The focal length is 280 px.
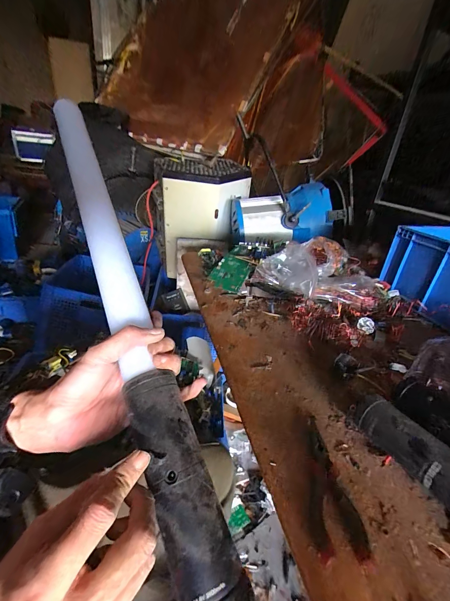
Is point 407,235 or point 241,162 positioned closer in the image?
point 407,235

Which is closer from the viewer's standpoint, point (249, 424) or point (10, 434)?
point (10, 434)

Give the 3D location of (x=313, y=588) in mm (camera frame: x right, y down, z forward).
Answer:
(78, 254, 249)

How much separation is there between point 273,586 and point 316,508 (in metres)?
0.750

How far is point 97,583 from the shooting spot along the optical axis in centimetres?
16.2

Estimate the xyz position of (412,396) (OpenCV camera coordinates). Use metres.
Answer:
(0.268, 0.136, 0.401)

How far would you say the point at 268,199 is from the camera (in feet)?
4.332

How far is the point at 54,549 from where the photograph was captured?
16.0cm

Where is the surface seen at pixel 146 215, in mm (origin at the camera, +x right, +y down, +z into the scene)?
(-504, -547, 1813)

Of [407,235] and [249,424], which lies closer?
[249,424]

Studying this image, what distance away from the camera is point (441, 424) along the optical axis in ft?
1.182

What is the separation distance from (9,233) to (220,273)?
94.39 inches

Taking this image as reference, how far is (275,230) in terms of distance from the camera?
50.91 inches

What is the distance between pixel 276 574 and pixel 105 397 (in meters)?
0.907

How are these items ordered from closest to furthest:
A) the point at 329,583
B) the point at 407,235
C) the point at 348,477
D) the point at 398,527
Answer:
the point at 329,583 < the point at 398,527 < the point at 348,477 < the point at 407,235

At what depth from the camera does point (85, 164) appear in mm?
426

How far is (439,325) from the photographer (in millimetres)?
646

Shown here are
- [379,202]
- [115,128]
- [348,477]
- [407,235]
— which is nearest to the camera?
[348,477]

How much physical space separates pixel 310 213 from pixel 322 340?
2.976 feet

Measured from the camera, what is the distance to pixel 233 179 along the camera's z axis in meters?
1.438

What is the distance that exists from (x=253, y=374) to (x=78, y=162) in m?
0.430

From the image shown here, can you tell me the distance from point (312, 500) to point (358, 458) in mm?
90

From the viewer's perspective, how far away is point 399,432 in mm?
334
